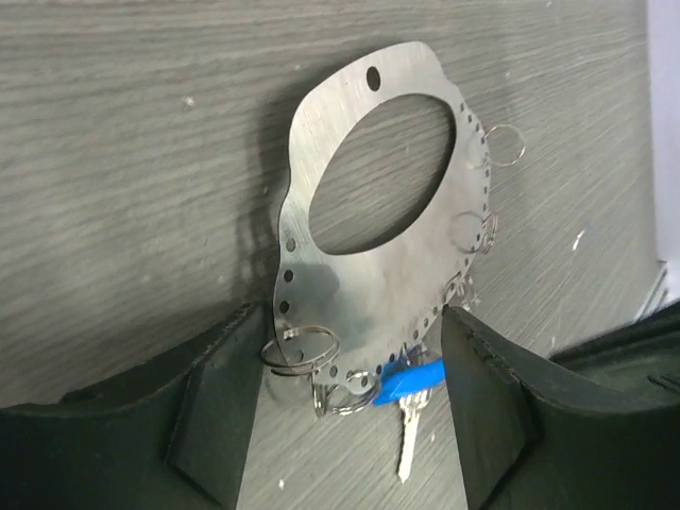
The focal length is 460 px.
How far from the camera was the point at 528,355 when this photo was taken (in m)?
0.096

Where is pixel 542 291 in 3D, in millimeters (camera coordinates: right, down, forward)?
(143, 26, 318)

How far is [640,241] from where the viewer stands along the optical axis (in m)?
0.511

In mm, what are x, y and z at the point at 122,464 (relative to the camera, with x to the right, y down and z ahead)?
(-29, 28, 61)

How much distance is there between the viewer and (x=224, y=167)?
143 millimetres

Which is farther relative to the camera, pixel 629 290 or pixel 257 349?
pixel 629 290

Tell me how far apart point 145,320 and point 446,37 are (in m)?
0.190

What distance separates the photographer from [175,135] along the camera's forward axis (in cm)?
13.2

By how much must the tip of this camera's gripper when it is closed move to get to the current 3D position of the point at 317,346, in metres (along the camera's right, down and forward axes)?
(-0.012, 0.015, 0.018)

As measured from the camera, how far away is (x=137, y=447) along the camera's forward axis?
64 millimetres

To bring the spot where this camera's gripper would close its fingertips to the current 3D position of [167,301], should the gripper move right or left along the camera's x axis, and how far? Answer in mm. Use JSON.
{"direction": "left", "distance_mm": 53}

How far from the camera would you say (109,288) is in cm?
12.1

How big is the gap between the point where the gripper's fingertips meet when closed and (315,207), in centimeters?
4.3

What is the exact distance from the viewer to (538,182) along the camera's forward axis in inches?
12.02

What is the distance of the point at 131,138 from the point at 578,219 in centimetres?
34.9

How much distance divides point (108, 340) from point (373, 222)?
4.26 inches

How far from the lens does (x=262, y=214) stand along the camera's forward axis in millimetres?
153

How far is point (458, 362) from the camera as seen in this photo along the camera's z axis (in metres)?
0.121

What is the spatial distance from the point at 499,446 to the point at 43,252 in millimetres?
110

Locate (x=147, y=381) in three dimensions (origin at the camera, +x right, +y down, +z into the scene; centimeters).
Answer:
(-3.5, 2.3, 8.4)

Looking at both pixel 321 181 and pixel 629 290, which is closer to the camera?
pixel 321 181

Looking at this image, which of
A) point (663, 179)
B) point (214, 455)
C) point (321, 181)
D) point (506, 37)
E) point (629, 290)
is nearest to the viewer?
point (214, 455)

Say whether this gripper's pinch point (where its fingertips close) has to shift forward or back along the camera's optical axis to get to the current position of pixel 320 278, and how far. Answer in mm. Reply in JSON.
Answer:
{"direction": "forward", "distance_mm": 19}

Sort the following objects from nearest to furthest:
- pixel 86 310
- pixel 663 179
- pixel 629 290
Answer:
pixel 86 310 → pixel 629 290 → pixel 663 179

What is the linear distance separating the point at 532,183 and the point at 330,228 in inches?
7.31

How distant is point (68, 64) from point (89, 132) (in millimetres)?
16

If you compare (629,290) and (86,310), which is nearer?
(86,310)
